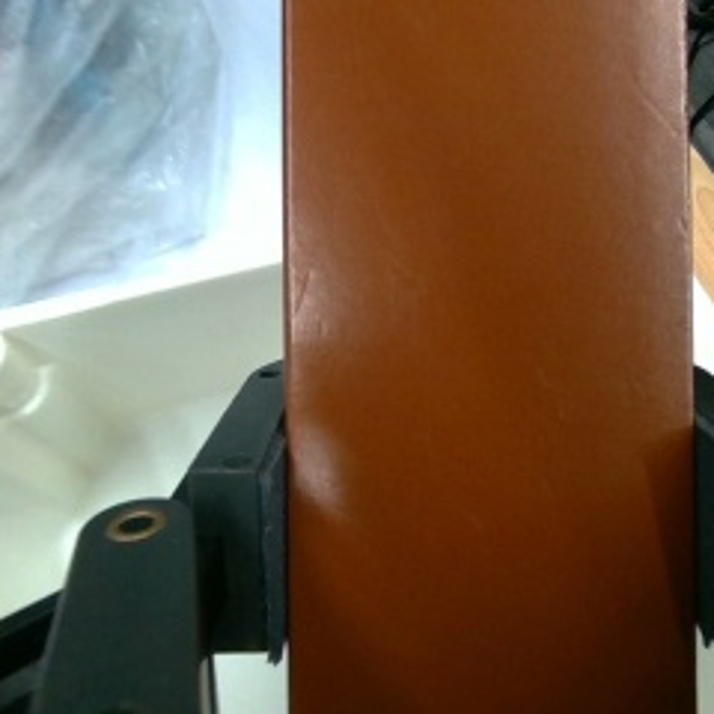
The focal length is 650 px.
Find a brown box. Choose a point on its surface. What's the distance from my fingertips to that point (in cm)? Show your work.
Where the fingertips would meet: pixel (466, 395), depth ≈ 11.2 cm
Brown box: pixel (486, 358), depth ≈ 7.6 cm
Forward = object depth − fingertip depth = 7.6 − 11.2 = -3.6 cm
Right of the fingertips ≈ -0.1 cm
Down from the fingertips ≈ -0.6 cm
Total distance = √(forward² + right² + down²) = √((-3.6)² + (-0.1)² + (-0.6)²) = 3.7 cm
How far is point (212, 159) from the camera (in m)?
0.293
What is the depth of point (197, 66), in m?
0.289
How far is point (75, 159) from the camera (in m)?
0.237
